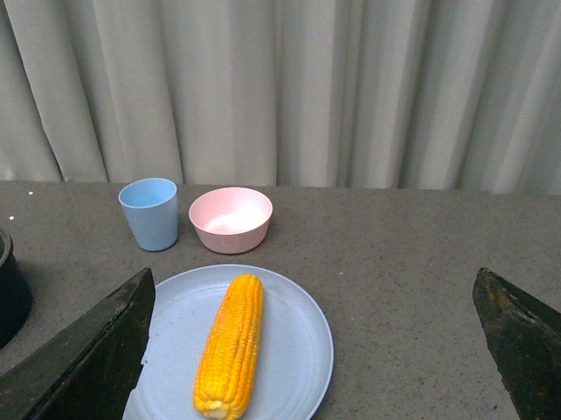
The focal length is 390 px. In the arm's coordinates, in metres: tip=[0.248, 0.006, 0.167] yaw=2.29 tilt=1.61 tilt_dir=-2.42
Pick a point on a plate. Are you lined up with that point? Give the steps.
Plate: pixel (296, 359)
Spot straight below the gripper: below the image
Offset right in the image: about 0.006 m
Offset up in the image: about 0.186 m
Image right, in the arm's axes = (cos(yaw), sin(yaw)) = (cos(2.29), sin(2.29)) = (-0.659, 0.752)
Image up, in the arm's axes = (-sin(yaw), cos(yaw)) = (-0.752, -0.659)
Move = offset right * image right + offset up * image up = 0.006 * (-0.659, 0.752) + 0.186 * (-0.752, -0.659) = (-0.144, -0.118) m
Goal = tip + move = (0.248, 0.006) + (-0.144, -0.118) = (0.104, -0.112) m
Length of the move = sqrt((-0.144)^2 + (-0.118)^2) = 0.186 m
Lined up (within 0.02 m)? 0.186 >= 0.02, so no
